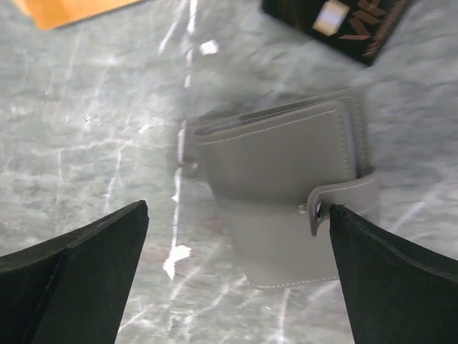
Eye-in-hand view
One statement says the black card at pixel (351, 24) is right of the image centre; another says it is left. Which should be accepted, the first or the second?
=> the first
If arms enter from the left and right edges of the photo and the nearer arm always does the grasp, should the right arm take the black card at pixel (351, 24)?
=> yes
